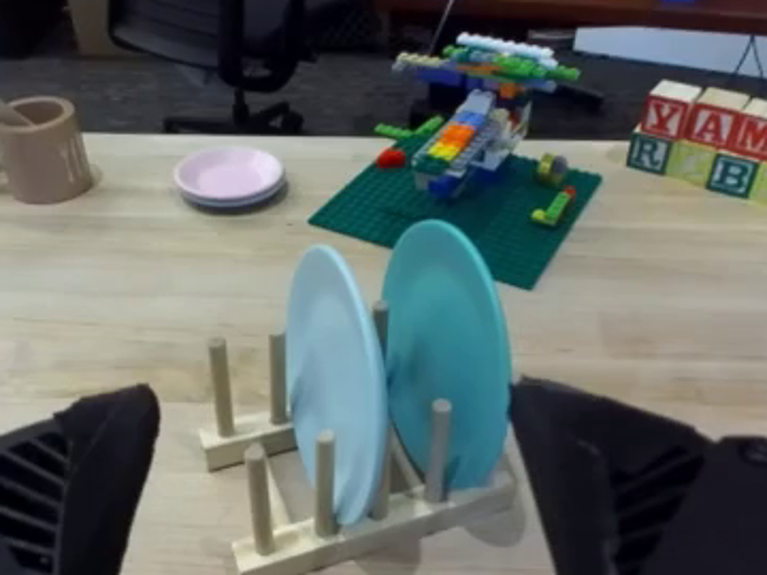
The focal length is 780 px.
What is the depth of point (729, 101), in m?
0.55
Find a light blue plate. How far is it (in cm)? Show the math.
Pixel: (335, 384)
Opposite edges: (336, 254), (336, 520)
Span in pixels = 520 - 254 = 266 px
Real span ≈ 10.8 cm
Depth = focal length · real span / span in pixels = 780 · 10.8 / 266 = 31.7 cm
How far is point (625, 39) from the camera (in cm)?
297.9
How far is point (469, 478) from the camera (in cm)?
31.0
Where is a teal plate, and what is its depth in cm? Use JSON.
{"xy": [448, 356], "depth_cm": 31.9}
